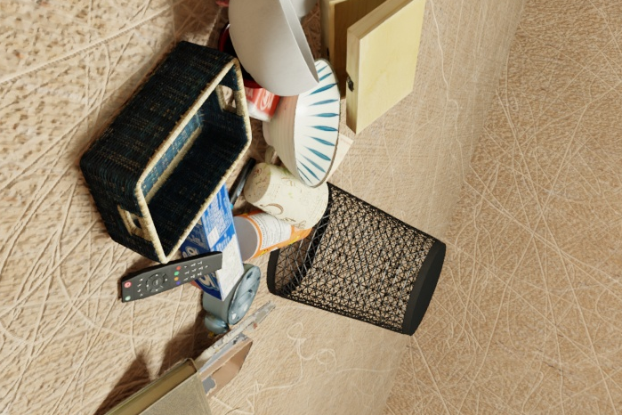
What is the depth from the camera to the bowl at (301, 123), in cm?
112.1
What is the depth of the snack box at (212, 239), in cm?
100.0
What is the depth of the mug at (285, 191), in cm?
115.0
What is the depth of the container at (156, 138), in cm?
84.3
